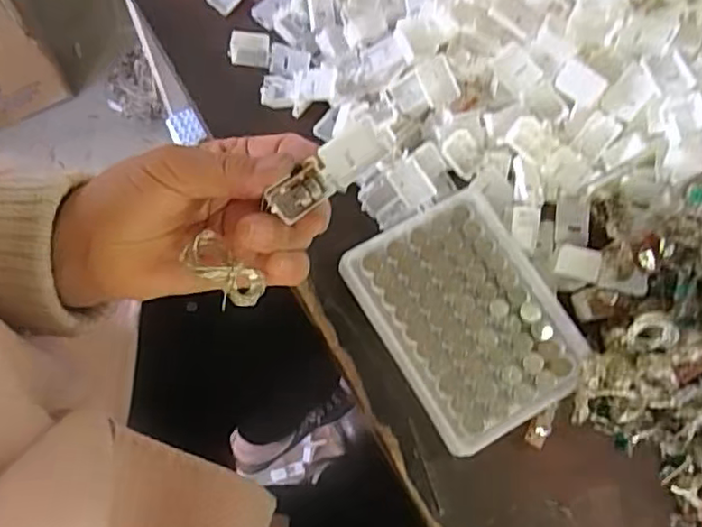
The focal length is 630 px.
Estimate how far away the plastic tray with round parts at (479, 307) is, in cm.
36.4
